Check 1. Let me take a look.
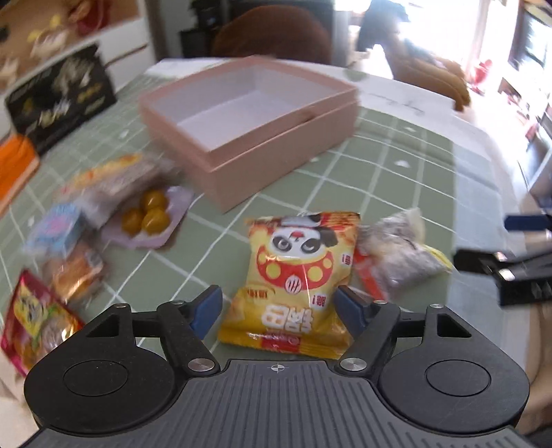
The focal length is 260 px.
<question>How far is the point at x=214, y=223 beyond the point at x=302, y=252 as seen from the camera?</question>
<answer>65 mm</answer>
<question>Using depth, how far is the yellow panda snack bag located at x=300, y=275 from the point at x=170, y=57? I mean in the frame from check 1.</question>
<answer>3296 mm</answer>
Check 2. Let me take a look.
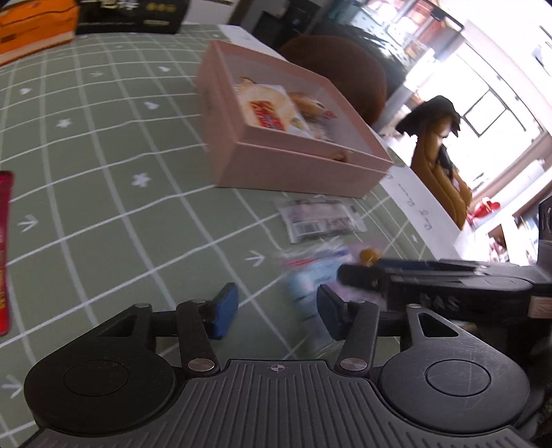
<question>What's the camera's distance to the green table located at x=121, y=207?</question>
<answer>161 mm</answer>
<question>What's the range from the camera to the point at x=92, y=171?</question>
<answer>161 mm</answer>
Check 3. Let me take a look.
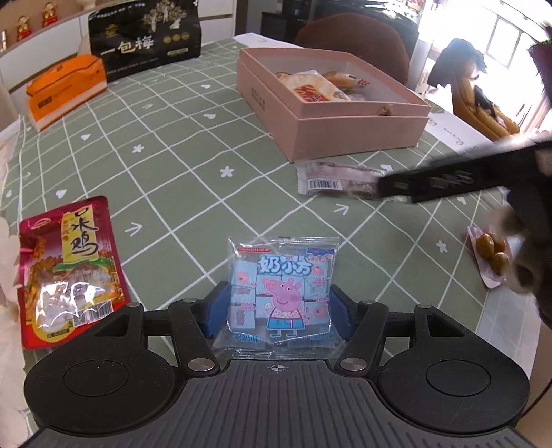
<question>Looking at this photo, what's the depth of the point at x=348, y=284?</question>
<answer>178 mm</answer>
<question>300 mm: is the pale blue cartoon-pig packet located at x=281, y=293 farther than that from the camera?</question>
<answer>no</answer>
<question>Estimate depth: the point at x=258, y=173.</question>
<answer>237 mm</answer>
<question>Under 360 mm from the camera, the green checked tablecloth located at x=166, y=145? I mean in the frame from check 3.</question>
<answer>yes</answer>
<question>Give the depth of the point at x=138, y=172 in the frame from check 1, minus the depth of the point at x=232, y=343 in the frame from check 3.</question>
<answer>87 mm</answer>
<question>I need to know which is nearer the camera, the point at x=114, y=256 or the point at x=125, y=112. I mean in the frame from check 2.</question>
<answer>the point at x=114, y=256</answer>
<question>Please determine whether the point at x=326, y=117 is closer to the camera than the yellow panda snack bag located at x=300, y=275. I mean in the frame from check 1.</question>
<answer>no</answer>
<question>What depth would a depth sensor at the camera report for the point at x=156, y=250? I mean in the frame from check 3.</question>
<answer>178 mm</answer>
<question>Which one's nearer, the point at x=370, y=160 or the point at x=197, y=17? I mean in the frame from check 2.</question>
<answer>the point at x=370, y=160</answer>
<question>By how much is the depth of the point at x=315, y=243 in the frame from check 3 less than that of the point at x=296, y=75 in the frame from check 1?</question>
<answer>148 mm</answer>
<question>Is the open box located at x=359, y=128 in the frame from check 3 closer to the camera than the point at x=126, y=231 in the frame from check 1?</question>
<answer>no</answer>
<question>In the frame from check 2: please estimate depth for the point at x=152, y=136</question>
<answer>209 mm</answer>
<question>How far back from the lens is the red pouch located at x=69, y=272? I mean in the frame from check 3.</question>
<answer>142 mm</answer>
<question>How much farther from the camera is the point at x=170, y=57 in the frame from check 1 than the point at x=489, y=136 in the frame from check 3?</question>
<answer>1165 mm</answer>
